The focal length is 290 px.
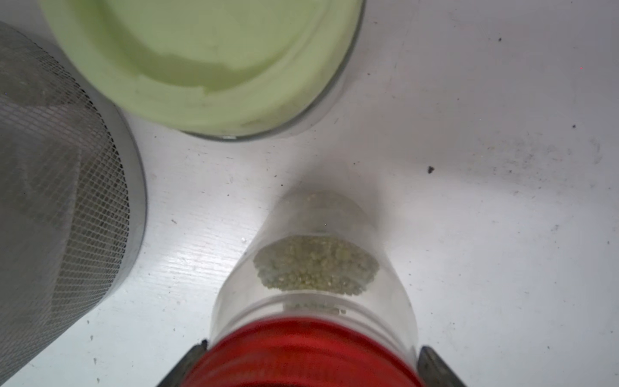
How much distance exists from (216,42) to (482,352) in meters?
0.235

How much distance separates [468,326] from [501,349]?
29 millimetres

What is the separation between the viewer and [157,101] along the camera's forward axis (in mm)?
70

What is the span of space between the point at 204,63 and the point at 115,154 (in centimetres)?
12.5

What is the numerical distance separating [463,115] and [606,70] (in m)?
0.081

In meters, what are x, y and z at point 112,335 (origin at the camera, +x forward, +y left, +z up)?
(0.213, 0.145, -0.097)

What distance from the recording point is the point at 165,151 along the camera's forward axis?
0.188 meters

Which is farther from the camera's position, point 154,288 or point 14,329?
point 154,288

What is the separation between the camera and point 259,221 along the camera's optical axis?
0.630 ft

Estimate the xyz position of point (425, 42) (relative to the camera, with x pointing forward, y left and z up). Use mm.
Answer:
(167, -67, 81)

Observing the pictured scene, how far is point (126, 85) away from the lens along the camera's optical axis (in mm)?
71

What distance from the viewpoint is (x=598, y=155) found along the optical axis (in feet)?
0.566

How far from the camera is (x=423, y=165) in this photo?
7.06 inches

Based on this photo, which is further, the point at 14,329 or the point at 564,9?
the point at 564,9

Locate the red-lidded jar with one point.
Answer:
(316, 273)

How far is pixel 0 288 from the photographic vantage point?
113 millimetres

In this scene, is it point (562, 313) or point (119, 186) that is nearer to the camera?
point (119, 186)

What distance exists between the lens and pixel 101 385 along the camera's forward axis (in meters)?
0.221
